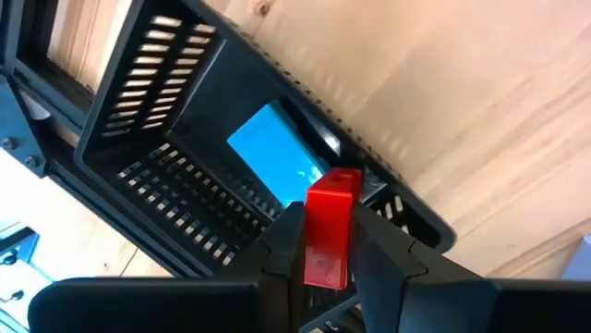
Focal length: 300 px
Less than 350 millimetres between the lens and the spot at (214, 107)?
yes
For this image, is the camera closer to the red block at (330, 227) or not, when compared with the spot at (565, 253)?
yes
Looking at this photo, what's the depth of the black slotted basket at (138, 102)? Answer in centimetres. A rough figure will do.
16 centimetres, roughly.
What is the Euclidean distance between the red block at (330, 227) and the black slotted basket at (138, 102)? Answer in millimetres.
Close to 132 millimetres.
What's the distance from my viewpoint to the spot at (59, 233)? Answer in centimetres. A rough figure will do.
Estimated at 28 centimetres.
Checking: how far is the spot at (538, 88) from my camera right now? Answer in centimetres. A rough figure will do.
13 centimetres or so.
